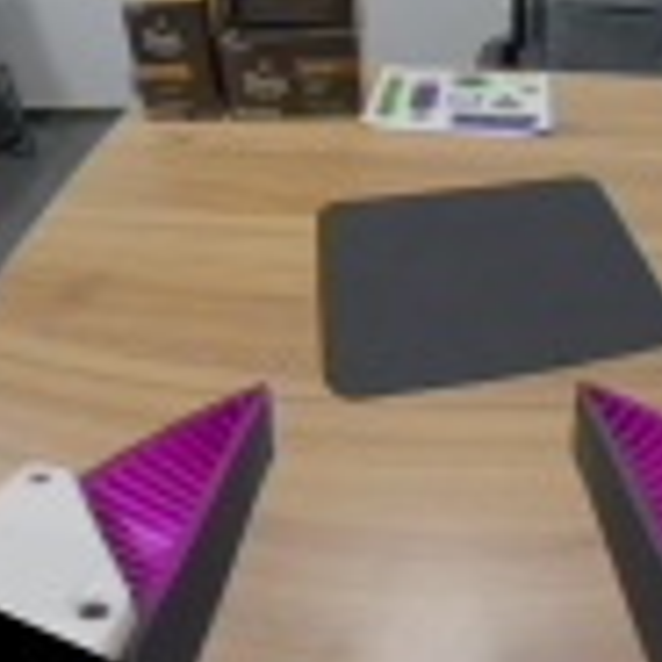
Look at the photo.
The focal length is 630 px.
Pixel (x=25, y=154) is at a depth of 2.127 m.
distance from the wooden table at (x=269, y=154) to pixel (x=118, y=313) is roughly 0.238 m
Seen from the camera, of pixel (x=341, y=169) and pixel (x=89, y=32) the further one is pixel (x=89, y=32).
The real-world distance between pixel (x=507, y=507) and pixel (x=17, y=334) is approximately 0.390 m.
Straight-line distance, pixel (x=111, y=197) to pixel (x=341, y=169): 0.233 m.
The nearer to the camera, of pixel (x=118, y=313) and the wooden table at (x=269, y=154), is pixel (x=118, y=313).
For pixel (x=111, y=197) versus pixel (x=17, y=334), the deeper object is pixel (x=111, y=197).
